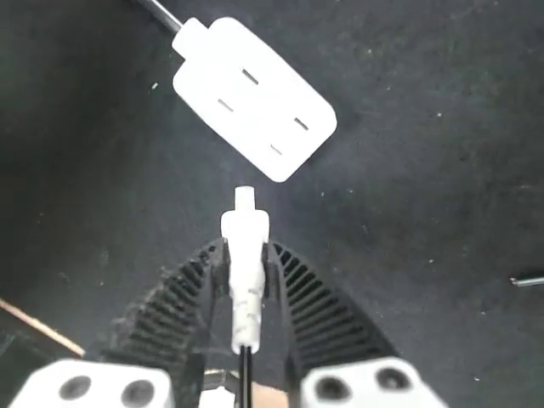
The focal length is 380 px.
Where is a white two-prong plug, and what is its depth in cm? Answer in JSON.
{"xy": [246, 226], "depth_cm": 12.8}
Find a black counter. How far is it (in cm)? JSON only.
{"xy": [442, 195], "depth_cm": 15.3}
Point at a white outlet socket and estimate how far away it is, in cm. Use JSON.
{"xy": [254, 98], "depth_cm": 13.3}
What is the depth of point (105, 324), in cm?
19.3
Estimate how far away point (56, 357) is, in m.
0.205
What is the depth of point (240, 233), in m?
0.127
